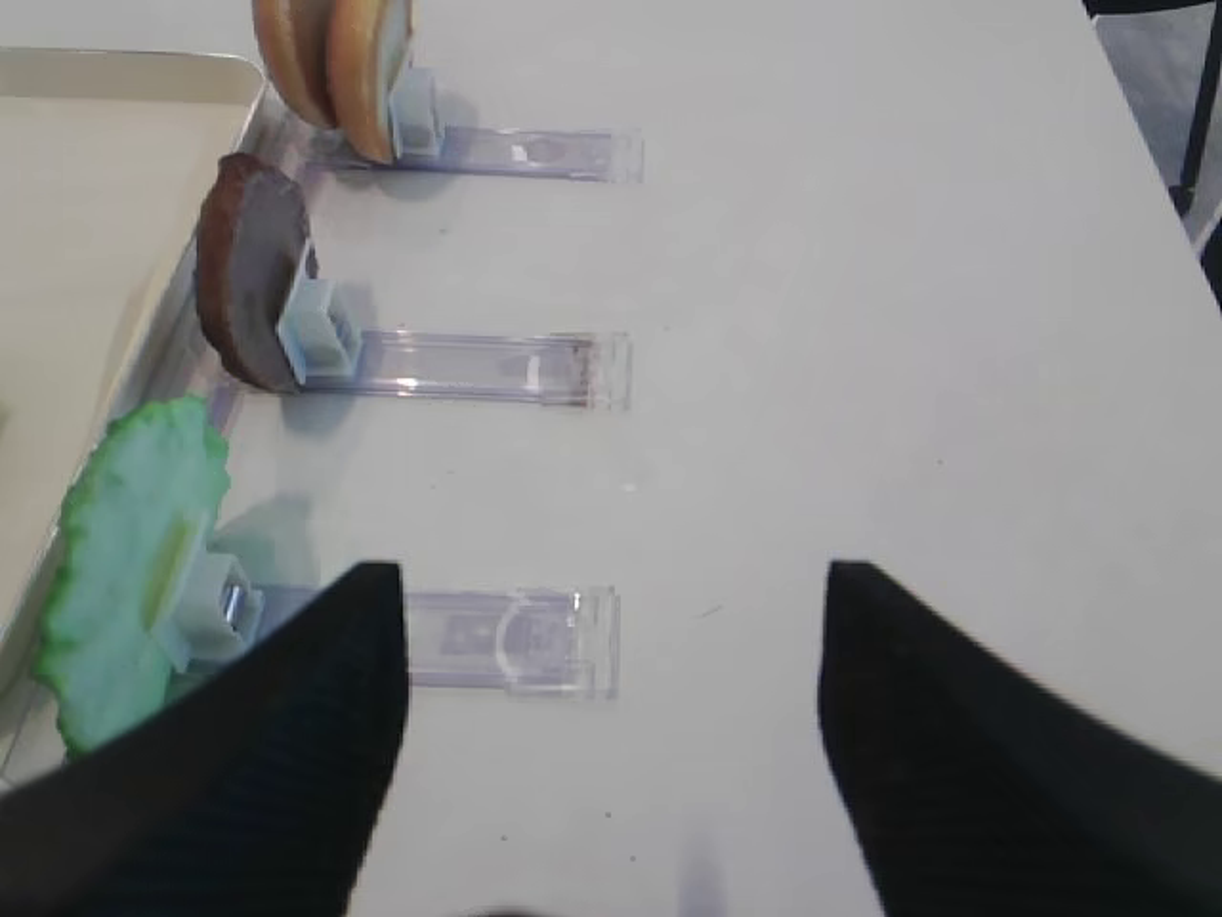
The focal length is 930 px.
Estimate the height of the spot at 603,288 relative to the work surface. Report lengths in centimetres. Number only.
0.0
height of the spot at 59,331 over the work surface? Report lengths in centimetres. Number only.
0.0
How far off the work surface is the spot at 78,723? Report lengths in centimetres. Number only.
6.9
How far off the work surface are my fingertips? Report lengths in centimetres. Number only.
20.3
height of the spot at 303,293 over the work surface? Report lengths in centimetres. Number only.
4.4
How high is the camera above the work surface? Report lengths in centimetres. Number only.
31.6
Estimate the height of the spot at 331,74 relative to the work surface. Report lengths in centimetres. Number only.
6.8
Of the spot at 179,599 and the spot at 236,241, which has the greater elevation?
spot at 236,241
